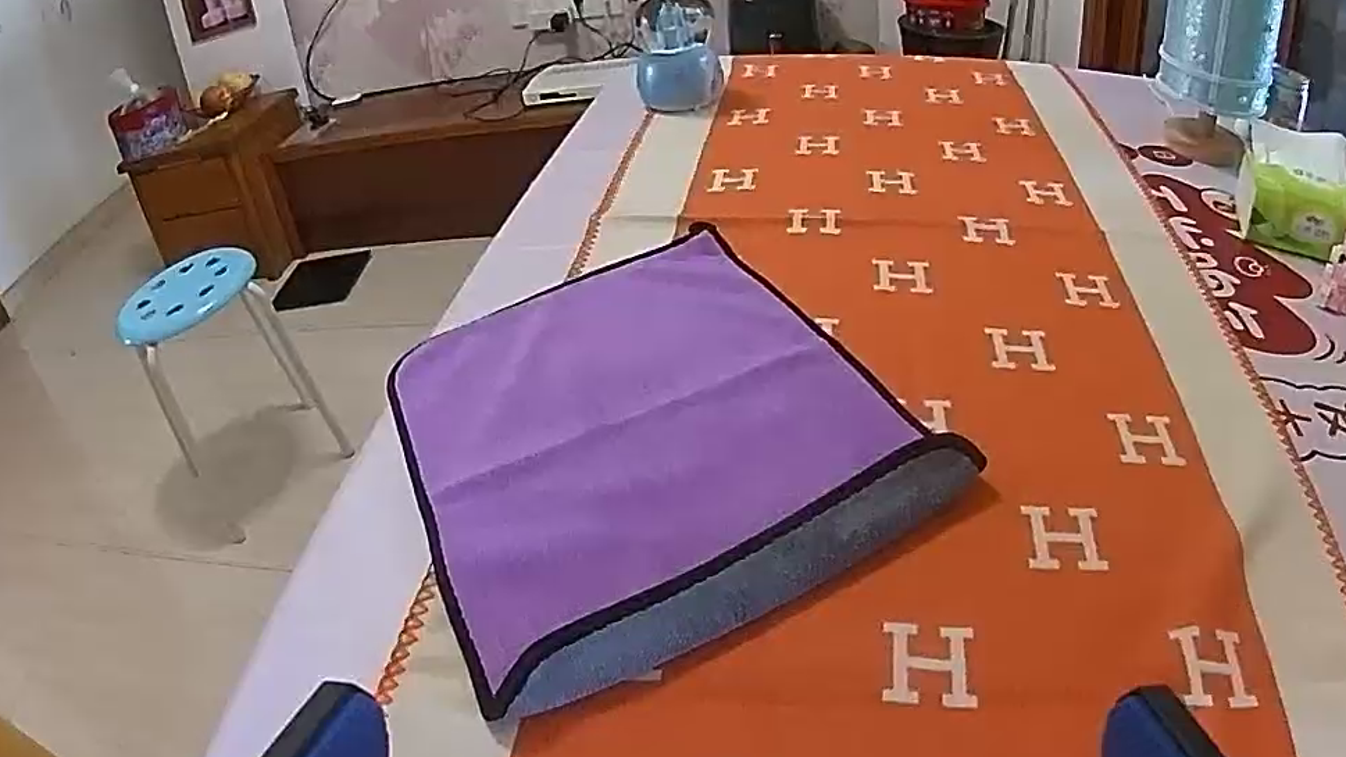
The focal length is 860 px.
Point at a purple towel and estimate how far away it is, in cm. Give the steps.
Location: (643, 439)
Opposite edges: (429, 551), (867, 371)
Span in the image = sqrt((867 - 429)^2 + (551 - 371)^2) = 474 px
Physical span ≈ 29.6 cm
Depth = focal length * physical span / span in the image = 860 * 29.6 / 474 = 53.7 cm
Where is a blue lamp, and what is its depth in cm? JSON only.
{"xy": [1225, 22], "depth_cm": 70.1}
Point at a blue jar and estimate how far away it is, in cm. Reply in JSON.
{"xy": [678, 64], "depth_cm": 92.4}
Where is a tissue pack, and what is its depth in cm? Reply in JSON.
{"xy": [1305, 196], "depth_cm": 63.4}
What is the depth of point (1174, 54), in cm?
77.8
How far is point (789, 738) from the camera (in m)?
0.372
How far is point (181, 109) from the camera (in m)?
2.067
